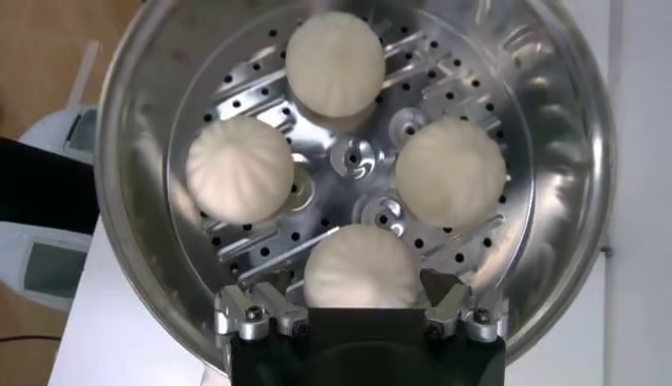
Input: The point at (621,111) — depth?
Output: Approximately 423 millimeters.
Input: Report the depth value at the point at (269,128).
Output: Approximately 234 millimeters.
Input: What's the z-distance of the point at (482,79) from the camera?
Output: Approximately 271 millimeters.
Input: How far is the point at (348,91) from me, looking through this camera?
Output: Approximately 243 millimeters.
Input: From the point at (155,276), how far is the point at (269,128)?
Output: Approximately 113 millimeters.
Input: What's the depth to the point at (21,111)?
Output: Approximately 1200 millimeters.
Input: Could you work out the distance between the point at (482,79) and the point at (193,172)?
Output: Approximately 225 millimeters.
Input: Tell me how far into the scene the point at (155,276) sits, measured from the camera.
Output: Approximately 191 millimeters.
